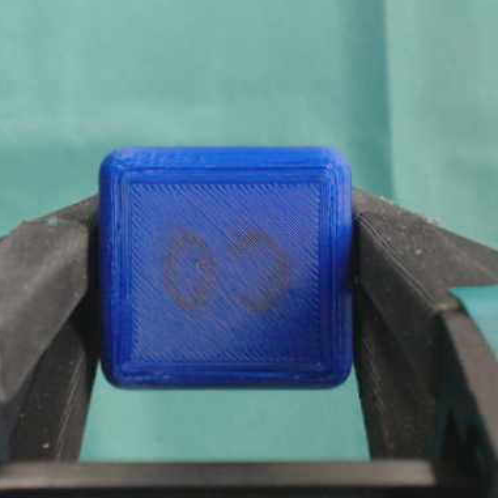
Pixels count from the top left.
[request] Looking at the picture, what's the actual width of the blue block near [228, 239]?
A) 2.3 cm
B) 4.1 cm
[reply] B)
